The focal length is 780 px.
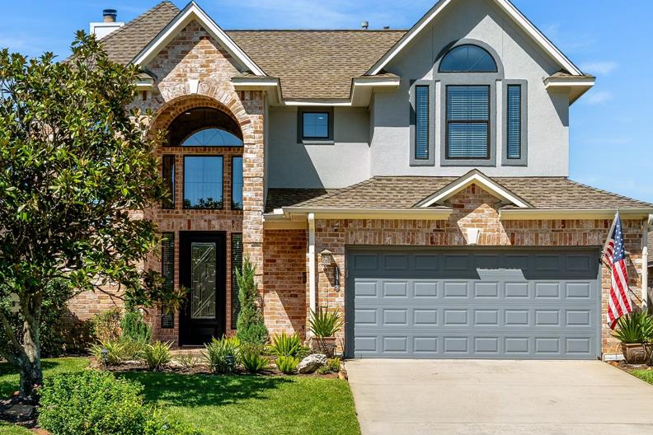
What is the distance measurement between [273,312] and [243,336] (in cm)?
168

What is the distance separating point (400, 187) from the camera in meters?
18.1

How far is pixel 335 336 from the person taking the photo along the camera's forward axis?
647 inches

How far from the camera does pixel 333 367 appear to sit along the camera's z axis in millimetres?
15024

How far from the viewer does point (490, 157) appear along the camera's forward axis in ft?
61.7

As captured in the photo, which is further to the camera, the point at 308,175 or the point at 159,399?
the point at 308,175

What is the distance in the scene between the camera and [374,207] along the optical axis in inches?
662

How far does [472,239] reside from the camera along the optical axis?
55.7 feet

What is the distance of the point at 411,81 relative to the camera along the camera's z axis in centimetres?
1885

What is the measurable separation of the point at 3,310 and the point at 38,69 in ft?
15.2

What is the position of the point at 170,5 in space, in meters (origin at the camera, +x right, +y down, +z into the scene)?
(-4.49, -6.10, 22.43)

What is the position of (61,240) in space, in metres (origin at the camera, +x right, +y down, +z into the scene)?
(-4.10, 0.36, 12.07)

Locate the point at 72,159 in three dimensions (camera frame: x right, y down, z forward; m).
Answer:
(-3.84, -0.88, 11.78)

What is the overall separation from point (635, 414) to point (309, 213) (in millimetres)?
7584

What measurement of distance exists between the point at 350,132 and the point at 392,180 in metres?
2.14

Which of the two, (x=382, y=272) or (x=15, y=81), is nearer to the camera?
(x=15, y=81)

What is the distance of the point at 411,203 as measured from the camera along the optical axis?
1707 cm

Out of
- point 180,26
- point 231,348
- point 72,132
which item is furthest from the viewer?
point 180,26

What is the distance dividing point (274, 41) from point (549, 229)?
10.7 meters

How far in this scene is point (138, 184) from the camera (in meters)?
12.1

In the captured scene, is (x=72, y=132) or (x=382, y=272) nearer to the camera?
(x=72, y=132)

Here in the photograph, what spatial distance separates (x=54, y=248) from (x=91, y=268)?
3.33ft

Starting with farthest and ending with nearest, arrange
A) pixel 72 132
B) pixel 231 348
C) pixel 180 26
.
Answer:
1. pixel 180 26
2. pixel 231 348
3. pixel 72 132
